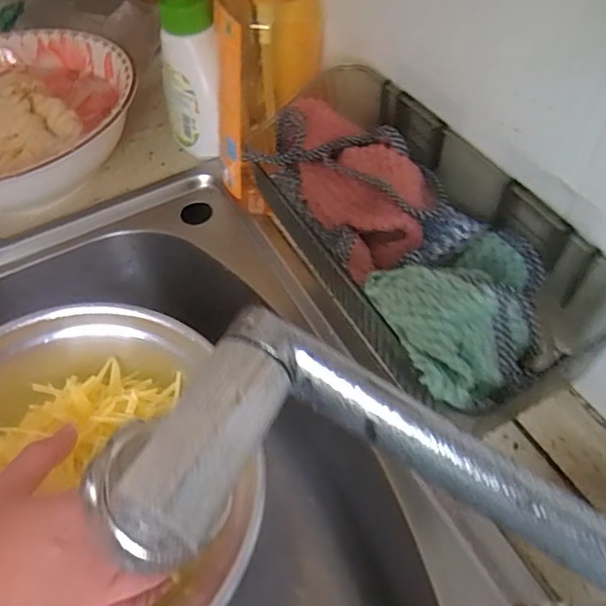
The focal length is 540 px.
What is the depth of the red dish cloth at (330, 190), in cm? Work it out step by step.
Edge pixels: (285, 107), (415, 255)
Real size ≈ 12.5 cm
Apparent size = √((415 − 285)² + (255 − 107)²) = 197 px
Distance = focal length × real size / apparent size = 540 × 12.5 / 197 = 34.3 cm
